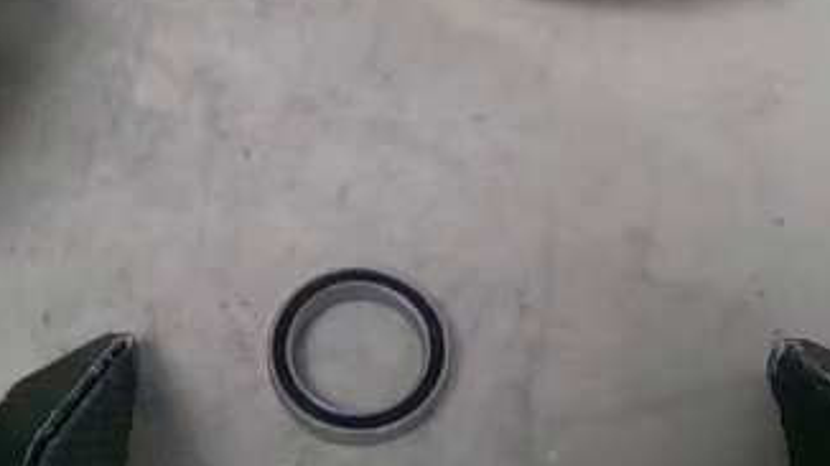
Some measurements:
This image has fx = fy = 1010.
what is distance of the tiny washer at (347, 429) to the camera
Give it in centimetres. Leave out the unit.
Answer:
10.4
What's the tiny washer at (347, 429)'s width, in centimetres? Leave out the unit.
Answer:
1.9
